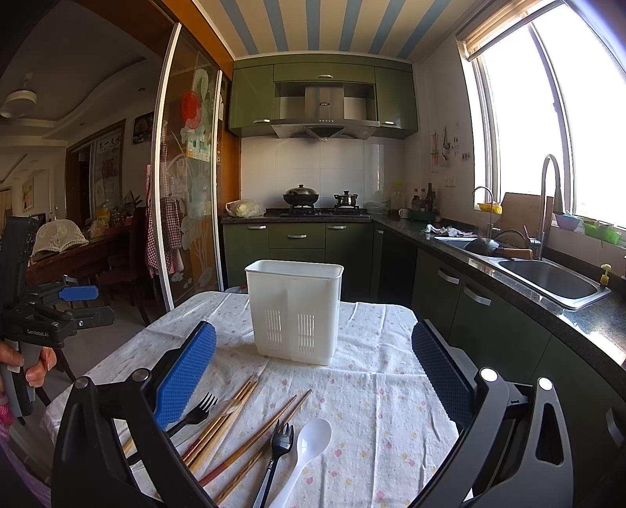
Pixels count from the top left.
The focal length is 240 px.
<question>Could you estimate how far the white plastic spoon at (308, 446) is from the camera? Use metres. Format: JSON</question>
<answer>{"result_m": 0.217}</answer>
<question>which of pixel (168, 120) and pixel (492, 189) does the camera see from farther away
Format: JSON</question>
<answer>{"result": "pixel (492, 189)"}</answer>
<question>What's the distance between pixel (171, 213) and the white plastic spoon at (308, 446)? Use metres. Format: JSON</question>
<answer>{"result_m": 1.388}</answer>
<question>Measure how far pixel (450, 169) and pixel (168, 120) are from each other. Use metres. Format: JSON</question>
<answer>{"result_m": 1.963}</answer>
